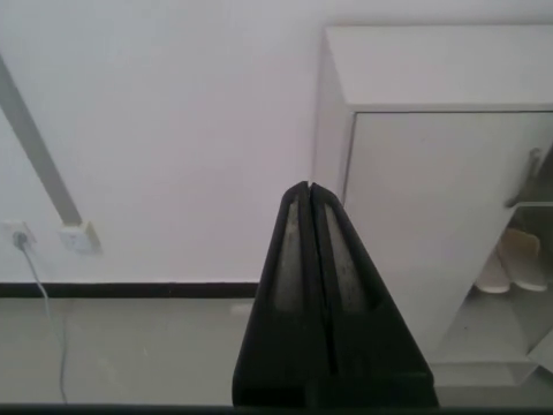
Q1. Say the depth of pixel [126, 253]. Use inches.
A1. 43.1

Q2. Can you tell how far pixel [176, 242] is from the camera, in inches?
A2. 41.9

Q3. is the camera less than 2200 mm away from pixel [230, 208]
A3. yes

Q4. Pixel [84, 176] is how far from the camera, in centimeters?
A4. 90.8

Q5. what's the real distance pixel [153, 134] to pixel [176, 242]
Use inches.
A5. 13.7

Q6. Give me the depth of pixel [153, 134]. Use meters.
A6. 0.830

